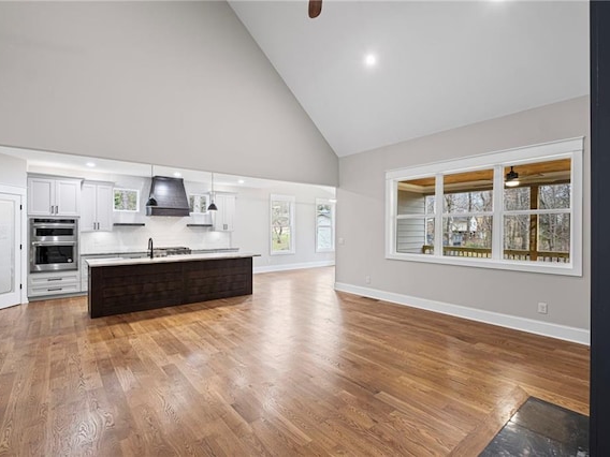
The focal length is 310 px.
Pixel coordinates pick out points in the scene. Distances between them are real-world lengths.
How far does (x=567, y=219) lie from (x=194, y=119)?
5.33 meters

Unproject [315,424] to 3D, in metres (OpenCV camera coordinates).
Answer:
(0.07, 1.38, 2.19)

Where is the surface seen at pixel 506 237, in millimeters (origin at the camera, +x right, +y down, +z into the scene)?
(2863, 130, 4443)

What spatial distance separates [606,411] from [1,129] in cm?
536

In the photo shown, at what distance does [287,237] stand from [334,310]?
17.5 ft

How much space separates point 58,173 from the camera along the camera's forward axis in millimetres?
6375

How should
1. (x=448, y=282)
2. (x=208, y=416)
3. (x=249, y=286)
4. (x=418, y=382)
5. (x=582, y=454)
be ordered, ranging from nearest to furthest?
(x=582, y=454)
(x=208, y=416)
(x=418, y=382)
(x=448, y=282)
(x=249, y=286)

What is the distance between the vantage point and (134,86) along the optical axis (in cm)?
434

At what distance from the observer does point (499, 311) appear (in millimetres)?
4337

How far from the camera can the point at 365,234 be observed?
6.21m

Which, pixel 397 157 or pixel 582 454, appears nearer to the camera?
pixel 582 454

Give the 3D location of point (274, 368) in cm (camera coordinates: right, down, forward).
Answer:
(-30, 137, 304)

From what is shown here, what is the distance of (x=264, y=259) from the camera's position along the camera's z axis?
9676 mm

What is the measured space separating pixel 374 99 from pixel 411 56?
953 mm

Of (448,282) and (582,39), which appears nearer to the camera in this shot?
(582,39)

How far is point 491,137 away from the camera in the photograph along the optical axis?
4438 millimetres

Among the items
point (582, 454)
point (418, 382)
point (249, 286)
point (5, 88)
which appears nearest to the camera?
point (582, 454)

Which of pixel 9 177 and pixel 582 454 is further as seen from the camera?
pixel 9 177

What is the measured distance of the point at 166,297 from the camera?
17.7ft

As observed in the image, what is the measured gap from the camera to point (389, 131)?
5.51 m

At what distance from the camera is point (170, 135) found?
465cm

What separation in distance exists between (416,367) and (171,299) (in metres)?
4.17

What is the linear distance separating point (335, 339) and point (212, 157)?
133 inches
